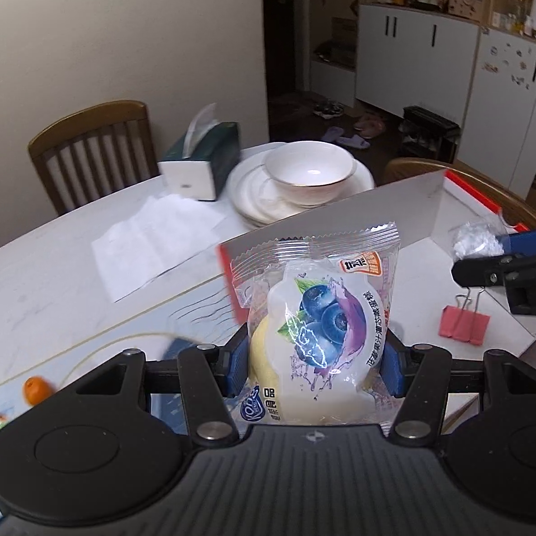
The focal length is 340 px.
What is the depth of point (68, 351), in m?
0.30
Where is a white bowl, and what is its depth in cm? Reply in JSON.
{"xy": [309, 171], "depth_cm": 45.3}
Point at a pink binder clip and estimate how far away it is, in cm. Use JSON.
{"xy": [462, 324], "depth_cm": 32.7}
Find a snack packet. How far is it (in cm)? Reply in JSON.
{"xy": [316, 298], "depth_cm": 12.3}
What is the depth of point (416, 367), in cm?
10.3
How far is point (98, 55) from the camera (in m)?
0.80
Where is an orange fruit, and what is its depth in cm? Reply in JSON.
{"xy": [40, 386], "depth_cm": 24.5}
